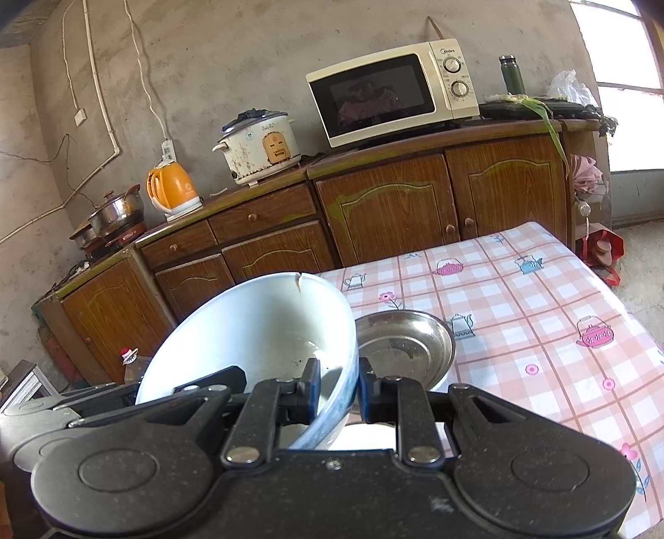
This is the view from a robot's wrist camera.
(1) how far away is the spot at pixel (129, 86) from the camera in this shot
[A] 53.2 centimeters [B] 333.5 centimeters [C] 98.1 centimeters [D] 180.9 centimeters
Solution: C
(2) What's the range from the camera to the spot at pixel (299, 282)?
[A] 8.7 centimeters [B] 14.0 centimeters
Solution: B
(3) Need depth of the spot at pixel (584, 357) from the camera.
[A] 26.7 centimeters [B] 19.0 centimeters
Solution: A
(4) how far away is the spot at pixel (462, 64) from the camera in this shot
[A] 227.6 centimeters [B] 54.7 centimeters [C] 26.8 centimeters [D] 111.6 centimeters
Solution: B
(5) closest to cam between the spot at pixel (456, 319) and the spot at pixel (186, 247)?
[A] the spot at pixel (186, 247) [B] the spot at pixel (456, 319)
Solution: B
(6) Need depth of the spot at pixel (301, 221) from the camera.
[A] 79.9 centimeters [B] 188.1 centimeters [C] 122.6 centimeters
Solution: A
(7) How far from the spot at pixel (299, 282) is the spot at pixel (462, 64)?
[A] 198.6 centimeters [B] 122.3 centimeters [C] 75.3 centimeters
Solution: C
